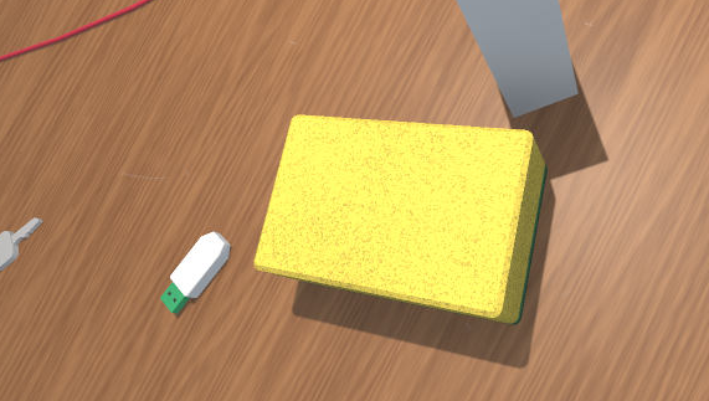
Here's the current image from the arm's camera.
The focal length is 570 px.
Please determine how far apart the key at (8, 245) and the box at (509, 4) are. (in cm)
33.9
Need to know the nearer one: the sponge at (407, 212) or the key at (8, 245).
sponge
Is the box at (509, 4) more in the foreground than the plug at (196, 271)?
Yes.
